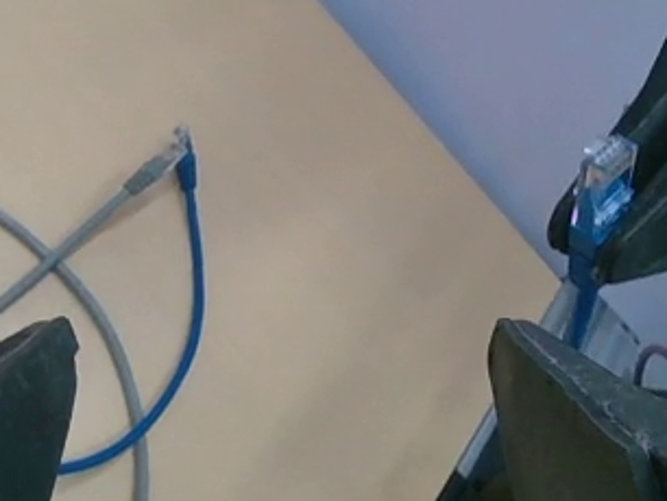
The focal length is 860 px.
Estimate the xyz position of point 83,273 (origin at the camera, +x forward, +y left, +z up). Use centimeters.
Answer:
(47.7, 14.1, -1.3)

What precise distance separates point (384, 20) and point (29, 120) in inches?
14.73

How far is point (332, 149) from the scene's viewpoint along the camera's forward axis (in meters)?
0.67

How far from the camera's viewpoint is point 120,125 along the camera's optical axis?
0.55 meters

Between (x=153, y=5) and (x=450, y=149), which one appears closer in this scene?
(x=153, y=5)

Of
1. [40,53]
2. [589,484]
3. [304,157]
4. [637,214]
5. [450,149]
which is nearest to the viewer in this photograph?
[589,484]

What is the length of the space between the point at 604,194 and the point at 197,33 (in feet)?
1.65

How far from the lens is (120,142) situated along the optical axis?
21.32 inches

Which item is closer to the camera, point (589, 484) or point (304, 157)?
point (589, 484)

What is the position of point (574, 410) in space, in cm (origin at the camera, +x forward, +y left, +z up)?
(10.3, -2.9, -1.9)

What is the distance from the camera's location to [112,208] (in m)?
0.49

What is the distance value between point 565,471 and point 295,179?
52.9cm

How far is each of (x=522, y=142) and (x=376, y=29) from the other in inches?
6.61

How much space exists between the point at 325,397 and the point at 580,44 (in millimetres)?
369

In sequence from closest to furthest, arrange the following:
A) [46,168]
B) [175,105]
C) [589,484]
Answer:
[589,484] → [46,168] → [175,105]

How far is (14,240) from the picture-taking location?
0.46m

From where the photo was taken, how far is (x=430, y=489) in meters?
0.56

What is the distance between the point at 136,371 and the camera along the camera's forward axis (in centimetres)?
46.7

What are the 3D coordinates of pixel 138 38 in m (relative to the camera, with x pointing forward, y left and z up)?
(0.600, 0.138, 0.151)

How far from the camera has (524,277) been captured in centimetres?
74.9

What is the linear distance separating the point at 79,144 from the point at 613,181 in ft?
1.30

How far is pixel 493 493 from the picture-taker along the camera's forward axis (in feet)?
1.81
